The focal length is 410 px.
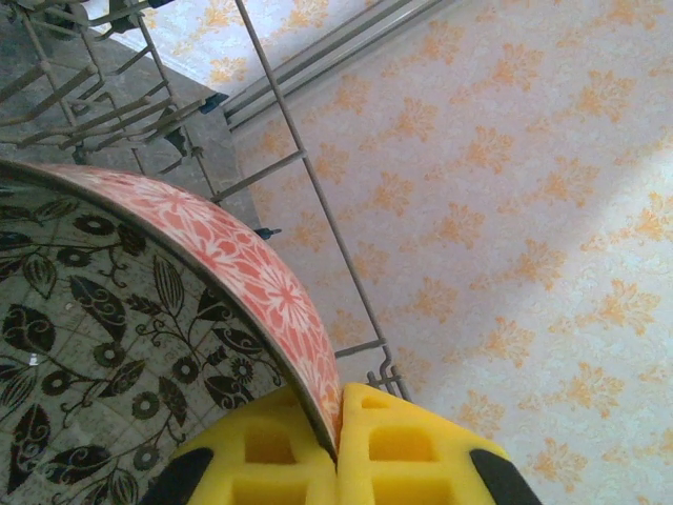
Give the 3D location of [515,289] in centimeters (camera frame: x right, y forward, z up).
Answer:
(19.8, 46.3, -4.6)

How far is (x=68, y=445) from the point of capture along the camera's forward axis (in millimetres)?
127

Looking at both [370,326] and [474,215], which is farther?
[370,326]

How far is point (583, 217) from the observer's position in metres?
0.437

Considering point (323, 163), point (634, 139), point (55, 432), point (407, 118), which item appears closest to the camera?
point (55, 432)

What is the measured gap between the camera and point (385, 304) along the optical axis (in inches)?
20.57

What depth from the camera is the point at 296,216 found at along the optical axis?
570 mm

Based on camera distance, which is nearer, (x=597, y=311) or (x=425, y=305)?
(x=597, y=311)

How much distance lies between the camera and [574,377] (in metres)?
0.441

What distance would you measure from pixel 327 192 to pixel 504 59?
262 mm

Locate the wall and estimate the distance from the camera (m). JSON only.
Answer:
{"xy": [526, 210], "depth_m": 0.458}

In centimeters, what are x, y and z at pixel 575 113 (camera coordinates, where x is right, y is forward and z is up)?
(25.2, 43.7, 14.6)

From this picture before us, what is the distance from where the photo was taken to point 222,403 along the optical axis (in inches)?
5.03

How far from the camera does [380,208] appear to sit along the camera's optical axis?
0.523 metres

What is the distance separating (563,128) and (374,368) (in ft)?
1.171

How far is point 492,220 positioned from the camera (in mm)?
472

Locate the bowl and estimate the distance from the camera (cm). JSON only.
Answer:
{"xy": [126, 347], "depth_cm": 13.1}

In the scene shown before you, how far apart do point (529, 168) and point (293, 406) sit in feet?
1.484

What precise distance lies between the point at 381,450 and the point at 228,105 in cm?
57.6
